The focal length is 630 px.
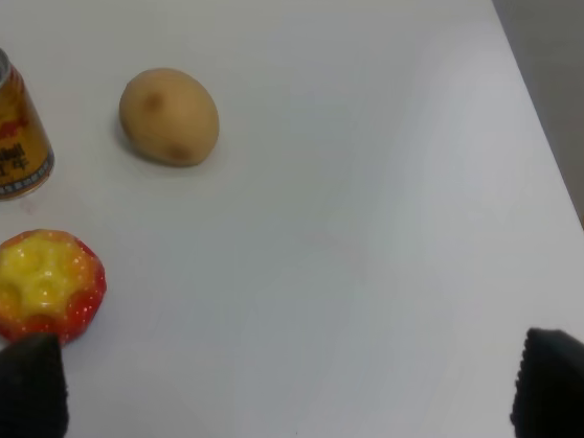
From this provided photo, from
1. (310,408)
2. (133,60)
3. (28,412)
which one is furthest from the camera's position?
(133,60)

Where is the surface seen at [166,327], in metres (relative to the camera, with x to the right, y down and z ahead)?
(-0.070, 0.061, 0.353)

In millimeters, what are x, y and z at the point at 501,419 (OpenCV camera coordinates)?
(107, 102, 326)

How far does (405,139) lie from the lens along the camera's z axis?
0.451 meters

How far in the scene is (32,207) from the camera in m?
0.399

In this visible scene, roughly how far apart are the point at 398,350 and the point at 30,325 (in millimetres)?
190

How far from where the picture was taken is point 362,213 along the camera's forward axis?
0.408 metres

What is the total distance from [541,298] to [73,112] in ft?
1.101

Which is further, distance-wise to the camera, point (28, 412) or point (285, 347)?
point (285, 347)

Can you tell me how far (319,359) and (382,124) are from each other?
0.191 meters

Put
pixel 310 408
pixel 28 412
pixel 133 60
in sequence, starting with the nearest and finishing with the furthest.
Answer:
pixel 28 412 < pixel 310 408 < pixel 133 60

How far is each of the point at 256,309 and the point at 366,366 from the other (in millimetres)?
69

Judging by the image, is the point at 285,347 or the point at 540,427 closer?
the point at 540,427

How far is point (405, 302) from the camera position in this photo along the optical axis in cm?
37.0

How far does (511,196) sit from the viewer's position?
1.377ft

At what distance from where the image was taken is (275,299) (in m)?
0.367

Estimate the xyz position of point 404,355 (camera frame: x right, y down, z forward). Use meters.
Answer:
(0.062, 0.075, 0.347)

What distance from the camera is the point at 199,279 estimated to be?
37.2 cm

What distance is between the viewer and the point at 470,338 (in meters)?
0.355

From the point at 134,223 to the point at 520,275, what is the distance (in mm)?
239

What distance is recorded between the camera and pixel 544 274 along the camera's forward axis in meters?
0.382

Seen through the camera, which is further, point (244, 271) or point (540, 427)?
point (244, 271)
